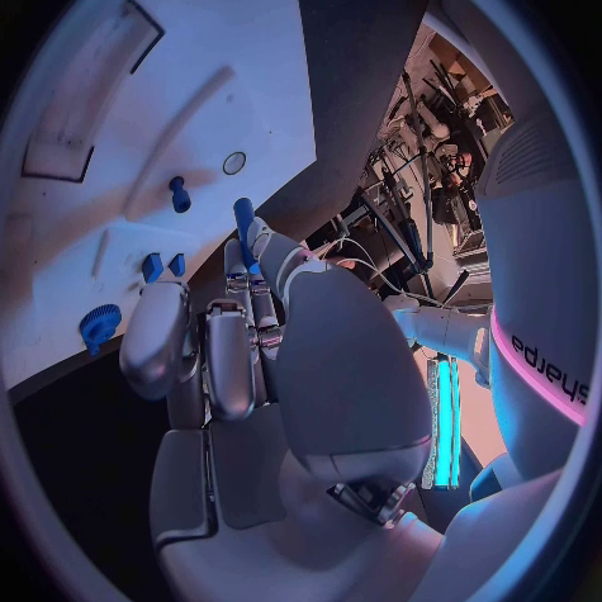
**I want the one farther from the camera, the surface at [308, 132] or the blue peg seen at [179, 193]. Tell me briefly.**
The surface at [308, 132] sits farther back.

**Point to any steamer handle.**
I can't tell, because I don't see any steamer handle.

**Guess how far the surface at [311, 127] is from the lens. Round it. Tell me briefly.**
The camera is 15 cm from the surface at [311, 127].

